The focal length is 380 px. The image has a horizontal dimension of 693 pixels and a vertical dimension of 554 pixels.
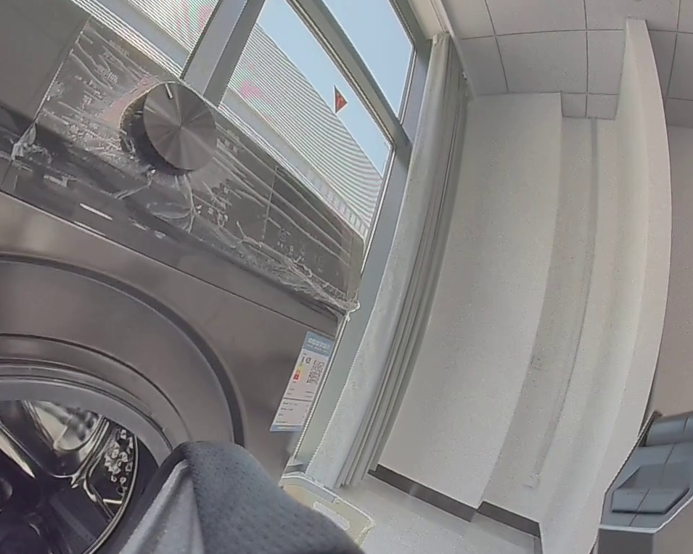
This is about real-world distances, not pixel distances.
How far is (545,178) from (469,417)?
158.4 centimetres

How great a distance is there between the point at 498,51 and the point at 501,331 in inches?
71.72

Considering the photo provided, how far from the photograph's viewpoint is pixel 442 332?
2475 millimetres

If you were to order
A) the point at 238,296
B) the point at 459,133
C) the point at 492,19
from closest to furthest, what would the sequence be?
the point at 238,296
the point at 492,19
the point at 459,133

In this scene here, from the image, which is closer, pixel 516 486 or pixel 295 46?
pixel 295 46

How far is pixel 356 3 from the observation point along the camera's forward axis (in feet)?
5.737

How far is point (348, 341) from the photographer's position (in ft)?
6.590

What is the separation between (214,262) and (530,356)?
2407mm

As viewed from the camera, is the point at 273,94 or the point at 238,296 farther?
the point at 273,94

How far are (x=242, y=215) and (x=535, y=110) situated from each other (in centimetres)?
302.9

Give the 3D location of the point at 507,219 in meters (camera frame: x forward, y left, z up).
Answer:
(2.535, -1.075, 0.361)

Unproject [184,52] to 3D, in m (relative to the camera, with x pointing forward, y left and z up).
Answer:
(1.021, 0.477, 0.740)

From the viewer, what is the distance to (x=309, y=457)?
188.3 centimetres

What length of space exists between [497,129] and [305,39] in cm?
178.7

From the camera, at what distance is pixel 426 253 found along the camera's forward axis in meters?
2.279

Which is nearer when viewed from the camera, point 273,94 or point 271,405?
point 271,405

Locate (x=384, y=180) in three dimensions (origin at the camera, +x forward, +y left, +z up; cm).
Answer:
(227.5, -23.8, 56.7)

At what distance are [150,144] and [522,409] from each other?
8.356 feet

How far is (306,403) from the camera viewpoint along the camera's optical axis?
42.0 cm

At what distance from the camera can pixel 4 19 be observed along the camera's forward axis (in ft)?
0.358

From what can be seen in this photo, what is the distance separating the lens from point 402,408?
7.916ft

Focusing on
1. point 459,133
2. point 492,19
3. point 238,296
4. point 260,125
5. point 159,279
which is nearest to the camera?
point 159,279

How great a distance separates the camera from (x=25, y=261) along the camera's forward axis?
0.151 meters
